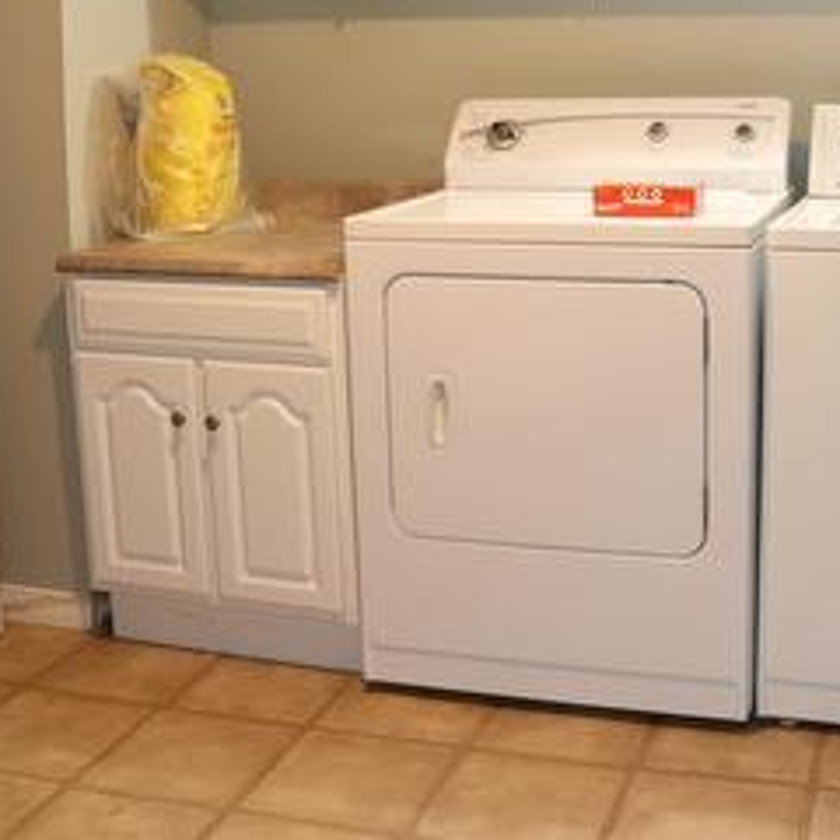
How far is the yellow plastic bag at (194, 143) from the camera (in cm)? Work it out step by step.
Endpoints: (184, 54), (188, 234)
Actual size ~ 36.8 cm
Size in pixels = sqrt((188 - 184)**2 + (234 - 54)**2) = 180 px
Focal length ~ 1440 px
Distance = focal length * actual size / size in pixels = 1440 * 36.8 / 180 = 294.4 cm
